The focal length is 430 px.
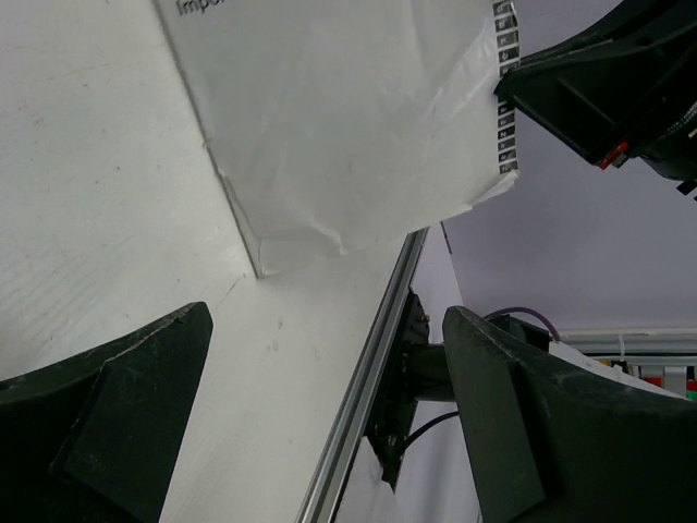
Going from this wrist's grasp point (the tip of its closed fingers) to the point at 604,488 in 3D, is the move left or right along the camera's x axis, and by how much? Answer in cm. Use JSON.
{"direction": "right", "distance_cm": 4.4}

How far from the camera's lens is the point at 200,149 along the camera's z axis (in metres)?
0.250

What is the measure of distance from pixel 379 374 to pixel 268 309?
17.2 centimetres

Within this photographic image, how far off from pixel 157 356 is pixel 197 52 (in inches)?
7.63

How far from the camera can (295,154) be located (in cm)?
25.2

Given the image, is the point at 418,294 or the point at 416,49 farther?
the point at 418,294

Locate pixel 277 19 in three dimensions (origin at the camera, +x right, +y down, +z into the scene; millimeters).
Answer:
(-34, -134, 231)

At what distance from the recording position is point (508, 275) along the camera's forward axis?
28.07 inches

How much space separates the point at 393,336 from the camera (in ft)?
1.516

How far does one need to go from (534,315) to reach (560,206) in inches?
8.55

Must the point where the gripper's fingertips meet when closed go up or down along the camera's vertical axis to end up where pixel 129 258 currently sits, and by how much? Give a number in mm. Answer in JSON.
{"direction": "up", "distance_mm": 20}

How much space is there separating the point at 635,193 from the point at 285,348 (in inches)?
20.73

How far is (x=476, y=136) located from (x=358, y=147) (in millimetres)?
71

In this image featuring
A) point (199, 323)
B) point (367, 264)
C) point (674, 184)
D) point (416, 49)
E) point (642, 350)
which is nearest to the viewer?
point (199, 323)

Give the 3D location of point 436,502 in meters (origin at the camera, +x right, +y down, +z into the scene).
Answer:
(0.126, 0.313, 0.559)

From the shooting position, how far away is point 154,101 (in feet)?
0.732

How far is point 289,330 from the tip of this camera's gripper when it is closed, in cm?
16.5

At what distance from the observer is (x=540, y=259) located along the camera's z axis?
0.674 m

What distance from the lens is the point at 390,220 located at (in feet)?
0.906

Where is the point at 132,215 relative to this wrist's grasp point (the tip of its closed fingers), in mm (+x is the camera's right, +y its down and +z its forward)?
(-95, -41, 56)

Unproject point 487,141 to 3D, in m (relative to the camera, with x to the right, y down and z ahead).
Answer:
(0.090, -0.076, 0.259)

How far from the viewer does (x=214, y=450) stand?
235mm

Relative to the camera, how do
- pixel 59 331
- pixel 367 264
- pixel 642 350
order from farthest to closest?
pixel 642 350 > pixel 367 264 > pixel 59 331

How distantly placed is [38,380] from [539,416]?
94mm

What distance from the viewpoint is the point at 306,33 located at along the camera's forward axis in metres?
0.231

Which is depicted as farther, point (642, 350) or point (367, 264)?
point (642, 350)

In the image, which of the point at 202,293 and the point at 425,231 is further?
the point at 425,231
